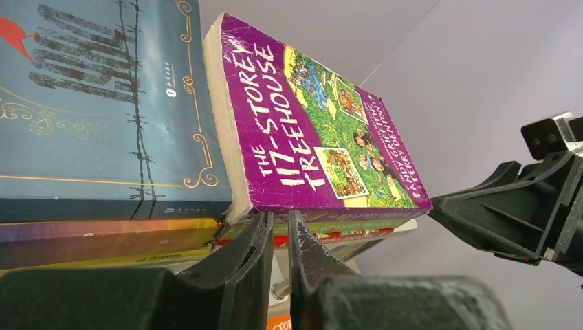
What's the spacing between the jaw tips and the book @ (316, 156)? Something like 5.7 centimeters.
